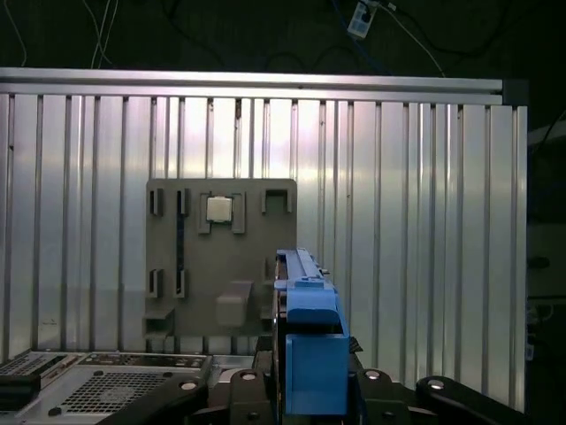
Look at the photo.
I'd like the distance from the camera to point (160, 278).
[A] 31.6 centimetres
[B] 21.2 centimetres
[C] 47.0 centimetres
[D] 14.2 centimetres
[C] 47.0 centimetres
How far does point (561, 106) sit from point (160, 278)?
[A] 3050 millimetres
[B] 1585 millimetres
[B] 1585 millimetres
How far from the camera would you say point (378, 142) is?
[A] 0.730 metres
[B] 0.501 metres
[B] 0.501 metres
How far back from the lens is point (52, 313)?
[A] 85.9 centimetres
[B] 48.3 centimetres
[B] 48.3 centimetres
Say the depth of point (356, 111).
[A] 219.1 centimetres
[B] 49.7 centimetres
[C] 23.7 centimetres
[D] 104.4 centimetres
[B] 49.7 centimetres
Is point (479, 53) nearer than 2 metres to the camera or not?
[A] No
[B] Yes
[B] Yes
